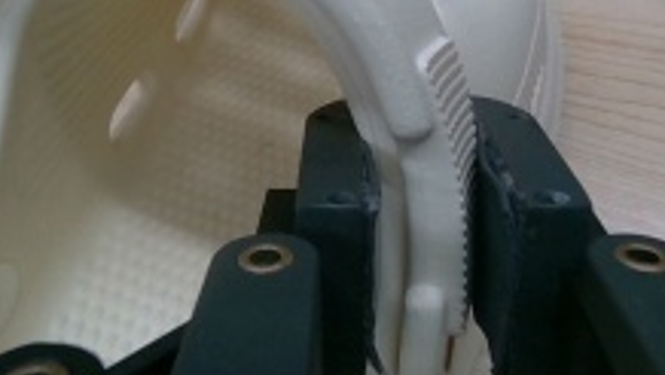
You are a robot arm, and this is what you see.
Seen from the camera, the surface at 144,86 lies at a depth of 164 mm.
From the viewpoint of this photo, the surface at 489,178 is 84 mm away.
The camera is separated from the surface at 44,16 by 102 mm.
Out of the surface at 16,62 and the surface at 157,44, closest to the camera is the surface at 16,62.
The surface at 547,123 lies at roughly 174 mm from the camera.
Along the camera's viewing axis, the surface at 193,190 is 176 mm out.
